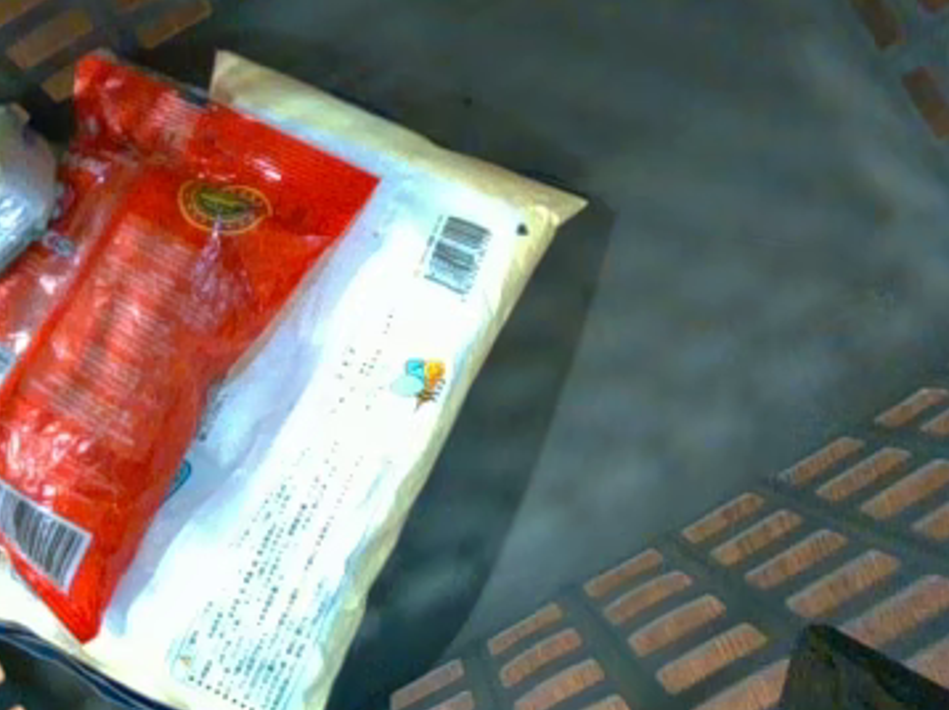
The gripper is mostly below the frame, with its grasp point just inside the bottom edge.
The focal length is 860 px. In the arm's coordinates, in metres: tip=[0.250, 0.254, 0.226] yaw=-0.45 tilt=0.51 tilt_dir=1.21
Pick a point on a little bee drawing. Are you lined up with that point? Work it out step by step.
Little bee drawing: pixel (422, 382)
Where the gripper would land: (394, 517)
Error right in the image ~ 0.008 m
Error up in the image ~ 0.041 m
Image right, in the arm's axes = (cos(yaw), sin(yaw)) = (cos(-0.45), sin(-0.45)) = (0.900, -0.435)
Image up, in the arm's axes = (-sin(yaw), cos(yaw)) = (0.435, 0.900)
Move = error right * image right + error up * image up = 0.008 * (0.900, -0.435) + 0.041 * (0.435, 0.900) = (0.025, 0.033) m
Target = tip + move = (0.250, 0.254) + (0.025, 0.033) = (0.275, 0.287) m
Distance to move = sqrt(0.025**2 + 0.033**2) = 0.041 m
Lined up (within 0.02 m)? 0.041 >= 0.02, so no
